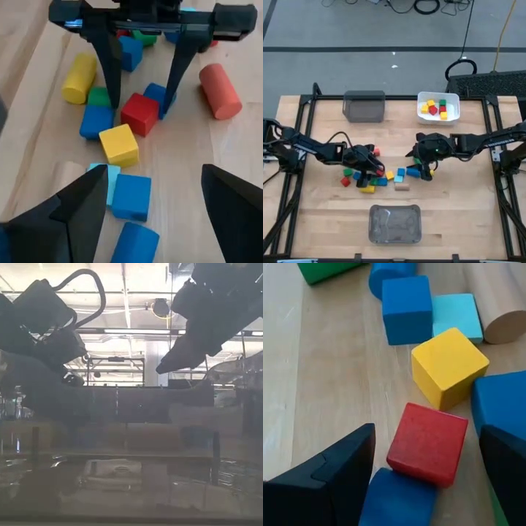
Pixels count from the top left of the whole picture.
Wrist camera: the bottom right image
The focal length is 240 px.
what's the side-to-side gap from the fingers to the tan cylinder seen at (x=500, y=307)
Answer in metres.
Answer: right: 0.045
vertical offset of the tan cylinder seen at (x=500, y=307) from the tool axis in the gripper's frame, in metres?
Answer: up: 0.058
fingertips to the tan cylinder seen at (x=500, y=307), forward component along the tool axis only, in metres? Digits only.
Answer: 0.051
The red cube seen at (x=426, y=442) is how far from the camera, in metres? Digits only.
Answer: 0.104
